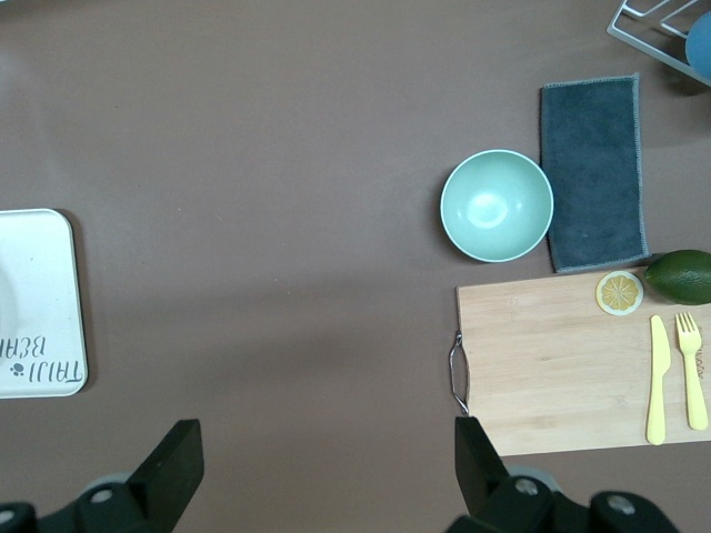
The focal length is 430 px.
<question>How far off is the surface at (456, 217) from whoever took this picture? I need it in m. Roughly is fine. Reply in plain English.</question>
<answer>Roughly 0.54 m.</answer>
<question>Give me the depth of the surface at (278, 351). I need it in m. Roughly is fine. Reply in plain English.</question>
<answer>The camera is 0.59 m from the surface at (278, 351).</answer>
<question>Which is at less depth: the surface at (74, 466) or the surface at (654, 102)? Reply in plain English.</question>
<answer>Going with the surface at (654, 102).</answer>
<question>At what distance from the camera does the surface at (124, 147) appear? I need it in m. Roughly is fine. Reply in plain English.</question>
<answer>Roughly 0.58 m.</answer>
